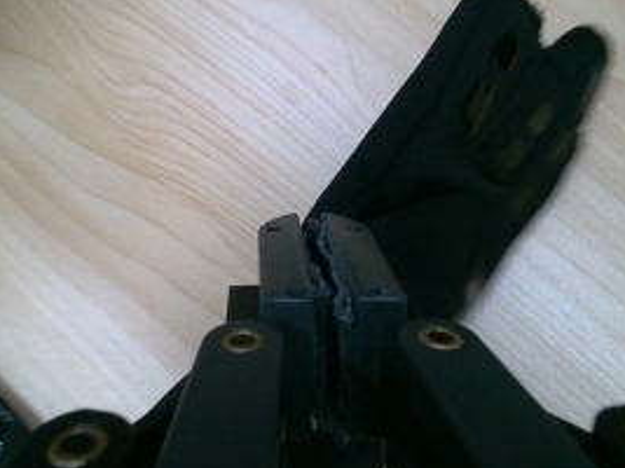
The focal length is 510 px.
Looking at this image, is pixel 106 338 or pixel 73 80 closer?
pixel 106 338

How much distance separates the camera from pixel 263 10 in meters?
0.227

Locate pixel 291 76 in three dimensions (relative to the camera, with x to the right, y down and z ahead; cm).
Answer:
(-0.9, -6.9, 21.9)

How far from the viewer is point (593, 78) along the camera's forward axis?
217 mm

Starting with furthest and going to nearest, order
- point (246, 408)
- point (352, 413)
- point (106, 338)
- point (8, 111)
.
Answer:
point (8, 111)
point (106, 338)
point (352, 413)
point (246, 408)

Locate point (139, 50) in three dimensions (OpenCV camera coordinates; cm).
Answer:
(-7.9, -8.4, 22.3)

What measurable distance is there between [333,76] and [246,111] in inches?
1.59

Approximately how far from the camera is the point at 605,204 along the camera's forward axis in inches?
8.10

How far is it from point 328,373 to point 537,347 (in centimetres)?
13.4

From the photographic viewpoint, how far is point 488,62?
20.7 cm

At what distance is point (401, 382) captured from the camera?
0.070 metres

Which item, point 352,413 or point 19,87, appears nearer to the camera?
point 352,413

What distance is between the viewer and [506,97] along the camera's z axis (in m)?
0.209

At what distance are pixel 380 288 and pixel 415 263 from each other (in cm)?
11.3

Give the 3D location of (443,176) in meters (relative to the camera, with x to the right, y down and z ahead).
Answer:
(0.049, -0.022, 0.196)

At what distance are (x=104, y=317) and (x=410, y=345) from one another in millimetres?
157

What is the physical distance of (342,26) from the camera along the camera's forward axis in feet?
0.737

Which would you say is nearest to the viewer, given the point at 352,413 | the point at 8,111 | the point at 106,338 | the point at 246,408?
the point at 246,408

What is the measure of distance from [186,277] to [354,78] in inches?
4.32

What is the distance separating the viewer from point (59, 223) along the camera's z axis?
203 mm

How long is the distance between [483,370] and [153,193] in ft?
0.555

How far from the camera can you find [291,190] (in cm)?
20.7
